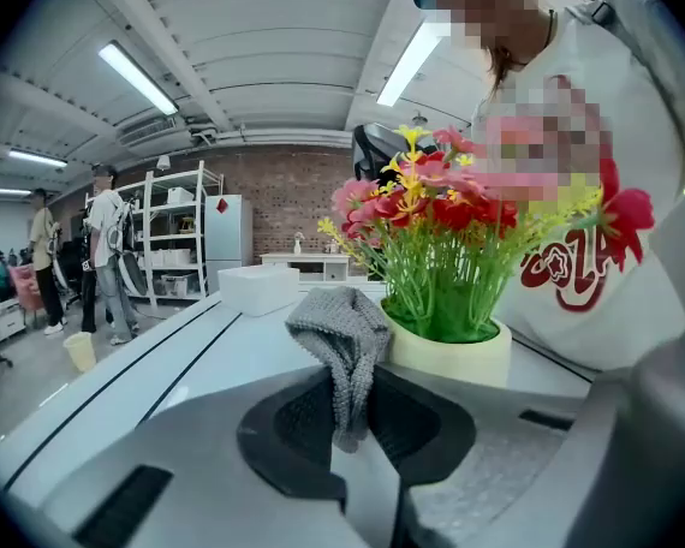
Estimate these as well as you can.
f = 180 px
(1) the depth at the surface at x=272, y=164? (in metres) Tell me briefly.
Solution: I'd estimate 2.64 m.
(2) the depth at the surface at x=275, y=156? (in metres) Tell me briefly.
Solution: I'd estimate 2.63 m.
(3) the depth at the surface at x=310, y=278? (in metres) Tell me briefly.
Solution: I'd estimate 2.98 m.
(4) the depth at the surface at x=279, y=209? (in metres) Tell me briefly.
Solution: I'd estimate 2.81 m.
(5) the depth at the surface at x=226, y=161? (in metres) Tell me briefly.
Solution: I'd estimate 2.50 m.
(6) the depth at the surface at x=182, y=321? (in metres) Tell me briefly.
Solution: I'd estimate 0.24 m.
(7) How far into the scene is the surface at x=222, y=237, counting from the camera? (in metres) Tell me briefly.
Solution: Depth: 2.17 m.
